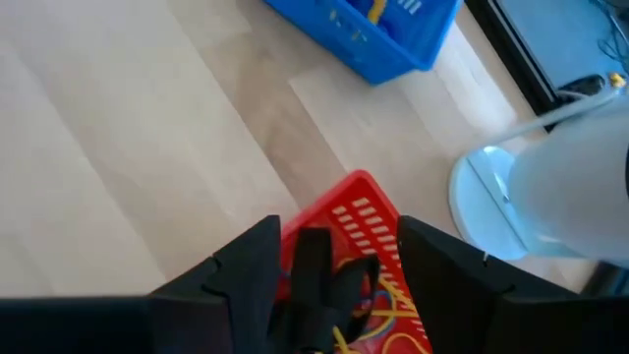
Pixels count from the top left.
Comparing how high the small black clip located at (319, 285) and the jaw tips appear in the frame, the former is lower.
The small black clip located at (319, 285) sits 8.6 cm from the gripper's fingertips.
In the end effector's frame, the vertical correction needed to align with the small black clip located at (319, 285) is 6.7 cm down.
